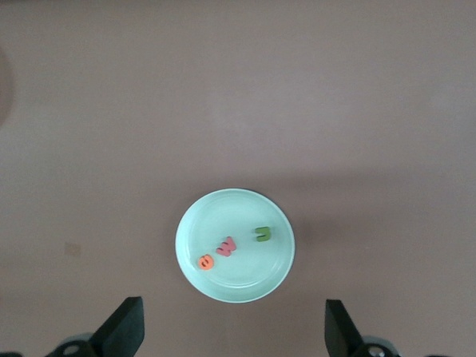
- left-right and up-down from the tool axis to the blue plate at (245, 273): Left 0.3 inches / down 4.9 inches.
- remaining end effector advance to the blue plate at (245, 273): 14.3 inches.
